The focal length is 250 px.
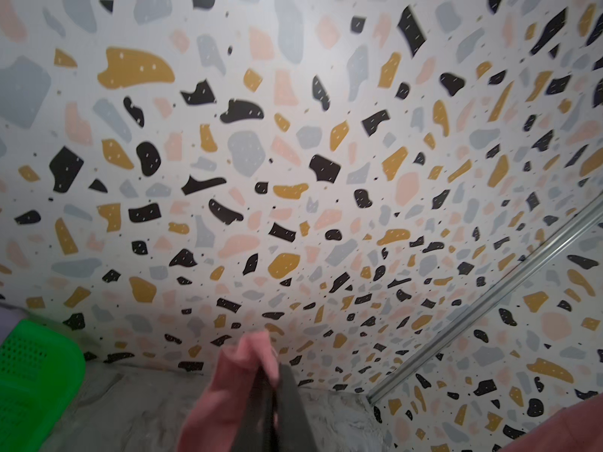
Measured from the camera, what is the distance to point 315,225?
0.464 meters

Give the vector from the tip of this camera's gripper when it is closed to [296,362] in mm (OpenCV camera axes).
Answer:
(-7, 295, 589)

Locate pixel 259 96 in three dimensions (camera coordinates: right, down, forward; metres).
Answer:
(-0.055, -0.150, 0.318)

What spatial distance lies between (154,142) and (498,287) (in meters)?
0.907

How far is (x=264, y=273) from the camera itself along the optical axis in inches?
18.84

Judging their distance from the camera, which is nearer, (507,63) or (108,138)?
(108,138)

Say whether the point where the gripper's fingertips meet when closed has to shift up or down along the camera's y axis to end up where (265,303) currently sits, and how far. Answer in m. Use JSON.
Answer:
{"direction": "down", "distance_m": 0.099}

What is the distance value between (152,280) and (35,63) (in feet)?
0.942

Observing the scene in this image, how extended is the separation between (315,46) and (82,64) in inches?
9.89

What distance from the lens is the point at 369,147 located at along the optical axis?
421mm

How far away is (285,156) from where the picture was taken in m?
0.373

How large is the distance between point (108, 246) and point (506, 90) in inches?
26.34

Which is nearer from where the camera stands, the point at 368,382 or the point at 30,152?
the point at 30,152

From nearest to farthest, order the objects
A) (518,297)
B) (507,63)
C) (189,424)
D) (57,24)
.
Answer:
(189,424) < (57,24) < (507,63) < (518,297)

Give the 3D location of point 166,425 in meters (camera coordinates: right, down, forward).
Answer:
(-0.255, 0.349, 0.442)

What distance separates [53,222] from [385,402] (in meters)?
1.002

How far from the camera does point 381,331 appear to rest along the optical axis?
0.742 meters

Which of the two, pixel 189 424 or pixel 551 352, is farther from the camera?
pixel 551 352

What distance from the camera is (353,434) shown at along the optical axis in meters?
0.714

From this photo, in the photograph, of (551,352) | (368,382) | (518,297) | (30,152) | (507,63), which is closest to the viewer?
(30,152)

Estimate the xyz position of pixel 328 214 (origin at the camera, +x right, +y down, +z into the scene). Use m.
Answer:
(0.046, -0.018, 0.463)

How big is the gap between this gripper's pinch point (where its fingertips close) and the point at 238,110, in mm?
302

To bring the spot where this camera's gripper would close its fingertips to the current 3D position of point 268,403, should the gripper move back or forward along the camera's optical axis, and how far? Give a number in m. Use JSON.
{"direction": "back", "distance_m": 0.021}

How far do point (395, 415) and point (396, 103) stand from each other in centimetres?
87.8

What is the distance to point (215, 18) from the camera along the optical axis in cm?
26.4

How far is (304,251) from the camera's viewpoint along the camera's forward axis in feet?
1.603

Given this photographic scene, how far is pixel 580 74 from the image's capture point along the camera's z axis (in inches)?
19.54
